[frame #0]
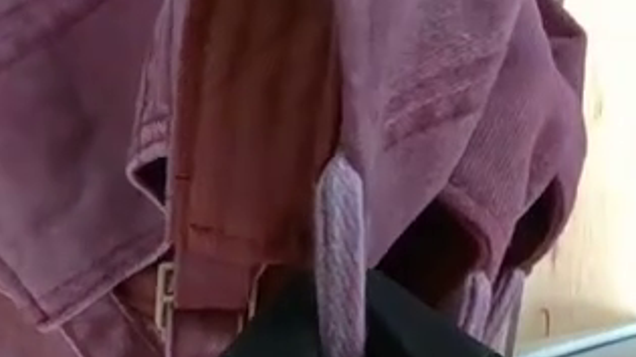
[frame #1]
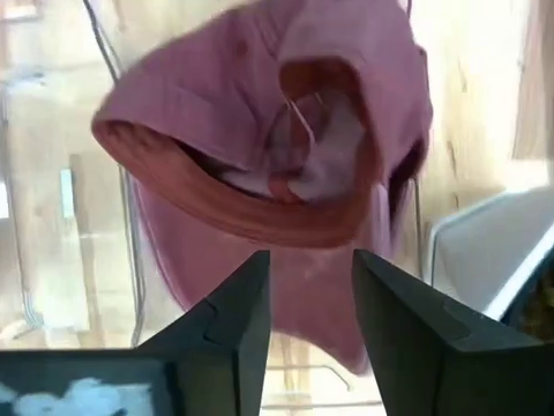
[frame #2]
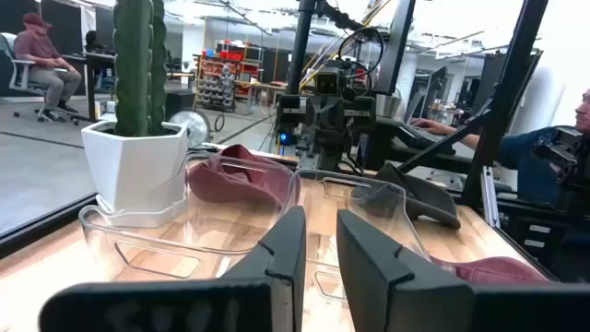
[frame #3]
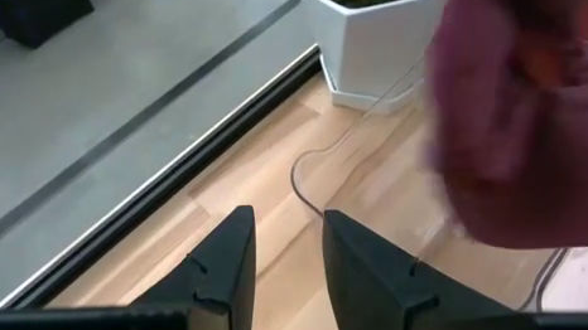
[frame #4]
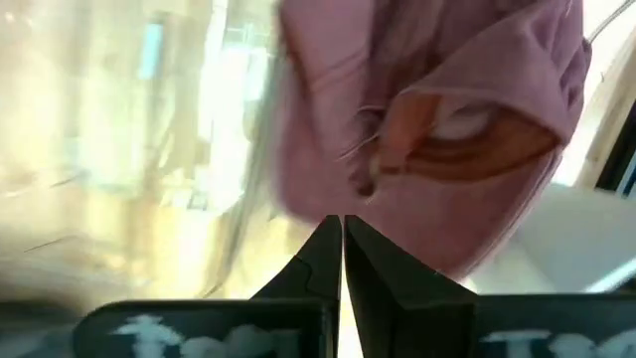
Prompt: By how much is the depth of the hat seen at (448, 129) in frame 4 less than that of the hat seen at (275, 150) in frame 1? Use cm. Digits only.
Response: 4.9

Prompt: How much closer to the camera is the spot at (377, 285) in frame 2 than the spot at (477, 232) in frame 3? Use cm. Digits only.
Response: 14.9

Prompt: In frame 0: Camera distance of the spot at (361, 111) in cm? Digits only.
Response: 8.9

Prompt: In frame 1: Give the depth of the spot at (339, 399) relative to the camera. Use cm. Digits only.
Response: 30.7

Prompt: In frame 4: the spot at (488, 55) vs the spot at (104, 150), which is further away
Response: spot at (104, 150)

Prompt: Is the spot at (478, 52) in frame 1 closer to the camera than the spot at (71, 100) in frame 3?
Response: Yes.

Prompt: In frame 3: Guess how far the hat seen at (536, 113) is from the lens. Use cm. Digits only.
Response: 19.4

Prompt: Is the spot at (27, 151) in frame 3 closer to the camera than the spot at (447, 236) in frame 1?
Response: No.

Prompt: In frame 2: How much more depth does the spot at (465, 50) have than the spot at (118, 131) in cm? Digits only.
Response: 317.9

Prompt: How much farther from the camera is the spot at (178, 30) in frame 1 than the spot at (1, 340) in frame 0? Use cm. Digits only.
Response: 14.5

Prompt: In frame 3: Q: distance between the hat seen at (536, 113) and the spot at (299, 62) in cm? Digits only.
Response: 34.7

